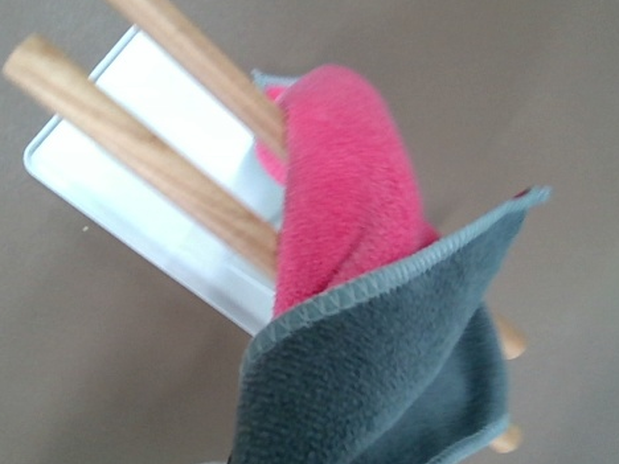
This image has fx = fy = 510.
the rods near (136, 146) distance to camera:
0.149 m
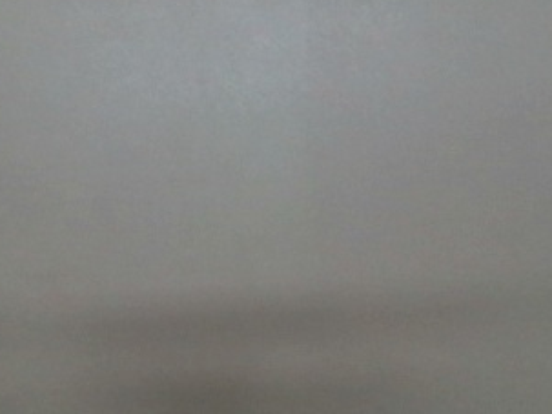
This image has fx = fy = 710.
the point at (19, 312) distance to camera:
0.559 m
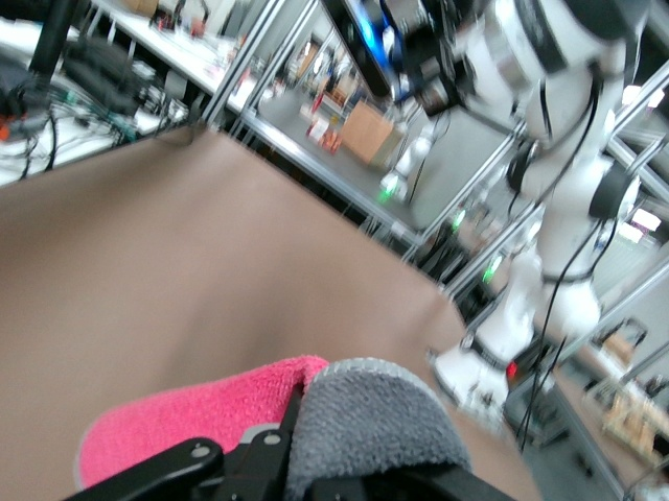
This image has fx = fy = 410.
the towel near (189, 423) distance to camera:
0.186 m
